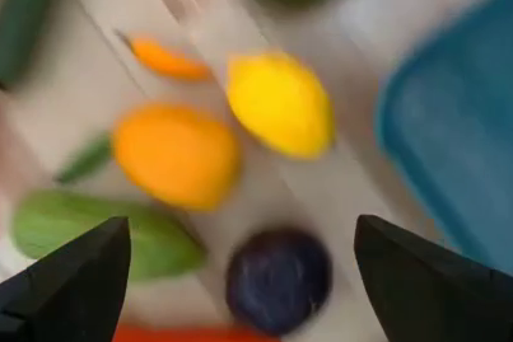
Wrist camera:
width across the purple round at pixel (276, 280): 0.055 m
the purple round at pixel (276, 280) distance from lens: 0.222 m
